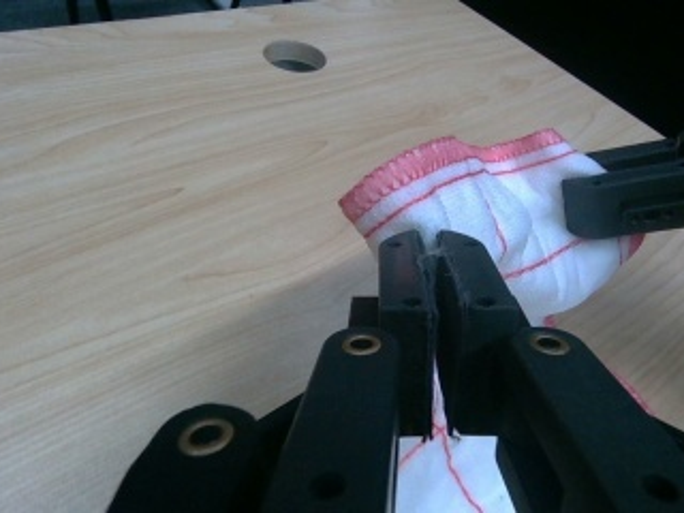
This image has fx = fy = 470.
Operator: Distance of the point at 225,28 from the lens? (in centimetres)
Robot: ~38.8 cm
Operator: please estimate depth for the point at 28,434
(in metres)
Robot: ~0.176 m
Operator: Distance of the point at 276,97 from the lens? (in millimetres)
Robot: ~335 mm
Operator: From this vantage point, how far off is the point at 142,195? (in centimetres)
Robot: ~25.8 cm
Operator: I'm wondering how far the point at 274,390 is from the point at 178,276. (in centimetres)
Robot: ~7.4 cm
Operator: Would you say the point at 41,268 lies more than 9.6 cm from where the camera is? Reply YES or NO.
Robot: YES
